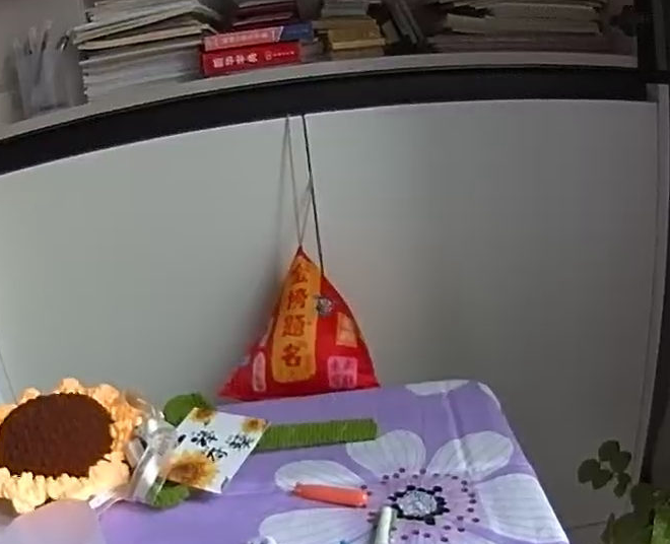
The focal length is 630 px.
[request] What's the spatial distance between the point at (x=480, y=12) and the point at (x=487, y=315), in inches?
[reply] 18.8
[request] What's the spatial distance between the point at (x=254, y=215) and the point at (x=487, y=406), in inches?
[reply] 16.1
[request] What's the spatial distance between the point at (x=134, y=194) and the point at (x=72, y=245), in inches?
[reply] 4.7
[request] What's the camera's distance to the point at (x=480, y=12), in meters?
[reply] 0.915
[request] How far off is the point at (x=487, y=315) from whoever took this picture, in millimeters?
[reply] 911
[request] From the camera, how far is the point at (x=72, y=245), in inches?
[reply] 33.3
